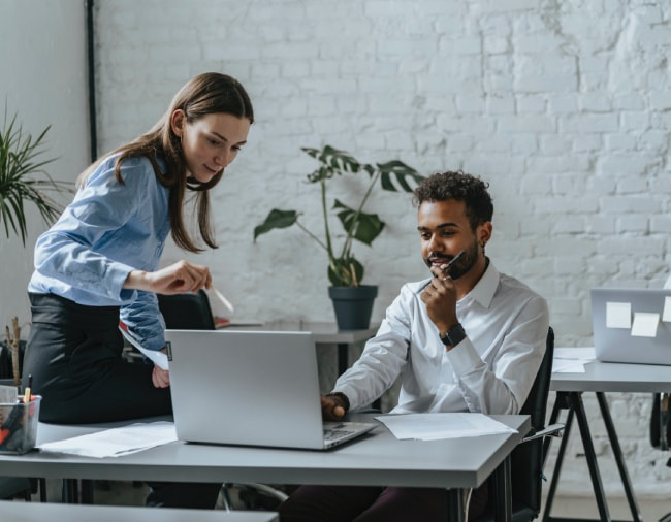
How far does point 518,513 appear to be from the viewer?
6.79 feet

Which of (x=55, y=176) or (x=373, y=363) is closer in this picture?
(x=373, y=363)

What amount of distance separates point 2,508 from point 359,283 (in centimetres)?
288

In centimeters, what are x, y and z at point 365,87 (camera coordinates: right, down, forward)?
(14, -81, 436)

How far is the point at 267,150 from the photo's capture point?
4465 millimetres

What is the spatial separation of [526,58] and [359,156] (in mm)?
876

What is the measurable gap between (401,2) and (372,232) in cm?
110

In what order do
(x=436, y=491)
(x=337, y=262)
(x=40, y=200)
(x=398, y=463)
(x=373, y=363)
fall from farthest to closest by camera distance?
(x=337, y=262) → (x=40, y=200) → (x=373, y=363) → (x=436, y=491) → (x=398, y=463)

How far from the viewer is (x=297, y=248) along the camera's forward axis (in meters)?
4.44

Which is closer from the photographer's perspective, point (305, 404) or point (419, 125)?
point (305, 404)

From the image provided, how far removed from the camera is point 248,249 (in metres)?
4.49

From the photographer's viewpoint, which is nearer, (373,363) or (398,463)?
(398,463)

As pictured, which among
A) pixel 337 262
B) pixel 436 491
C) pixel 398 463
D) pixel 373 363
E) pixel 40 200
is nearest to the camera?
pixel 398 463

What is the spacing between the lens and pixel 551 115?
4184 millimetres

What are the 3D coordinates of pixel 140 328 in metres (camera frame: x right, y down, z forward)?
(-0.47, 0.16, 2.25)

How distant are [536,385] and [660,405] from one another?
46.8 inches

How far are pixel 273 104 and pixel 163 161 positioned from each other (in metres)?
2.39

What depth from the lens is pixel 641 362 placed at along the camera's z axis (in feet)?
9.59

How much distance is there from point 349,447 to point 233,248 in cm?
292

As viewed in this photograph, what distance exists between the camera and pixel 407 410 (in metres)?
2.31

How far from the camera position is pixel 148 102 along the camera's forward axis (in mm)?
4598

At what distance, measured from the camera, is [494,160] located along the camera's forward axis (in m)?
4.23

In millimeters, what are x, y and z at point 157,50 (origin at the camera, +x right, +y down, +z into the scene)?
(-871, -1032, 4566)
